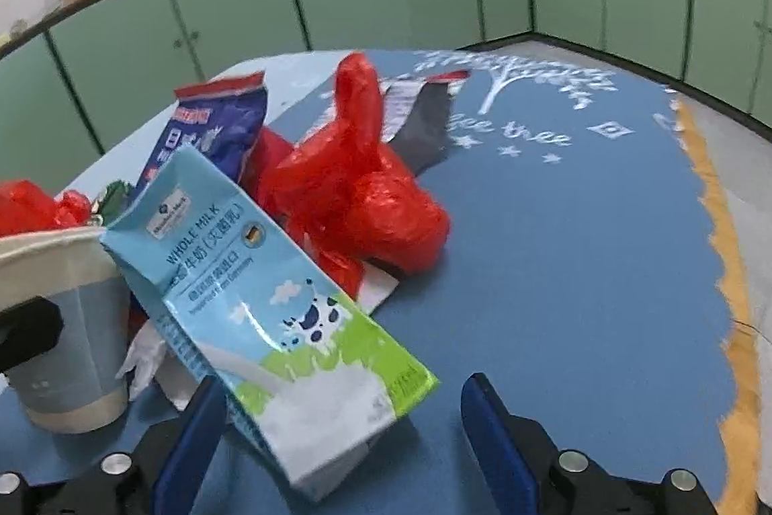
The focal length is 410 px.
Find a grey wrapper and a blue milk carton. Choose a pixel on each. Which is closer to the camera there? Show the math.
Grey wrapper: pixel (424, 124), depth ~ 21.8 cm
Blue milk carton: pixel (269, 325), depth ~ 11.9 cm
Compare the depths: 11.9 < 21.8
Answer: blue milk carton
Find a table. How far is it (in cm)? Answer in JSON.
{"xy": [578, 251], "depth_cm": 16.9}
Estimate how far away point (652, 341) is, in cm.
13.0
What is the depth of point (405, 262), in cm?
16.2
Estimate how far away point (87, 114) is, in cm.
117.1
